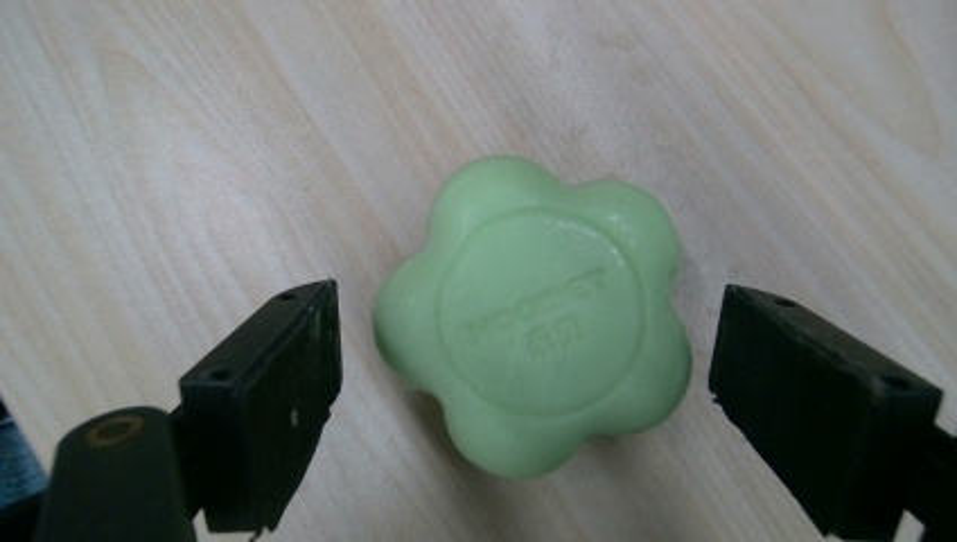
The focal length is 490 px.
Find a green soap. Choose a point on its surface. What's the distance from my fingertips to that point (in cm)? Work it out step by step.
Where the fingertips would meet: at (516, 299), depth ≈ 11.2 cm
Green soap: at (529, 328), depth ≈ 9.1 cm
Ahead = object depth − fingertip depth = 9.1 − 11.2 = -2.1 cm
Right of the fingertips ≈ 0.1 cm
Down from the fingertips ≈ 0.4 cm
Straight-line distance = √(ahead² + right² + down²) = √((-2.1)² + 0.1² + 0.4²) = 2.1 cm
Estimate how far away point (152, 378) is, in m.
0.127
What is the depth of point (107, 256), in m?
0.129
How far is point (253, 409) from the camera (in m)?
0.064
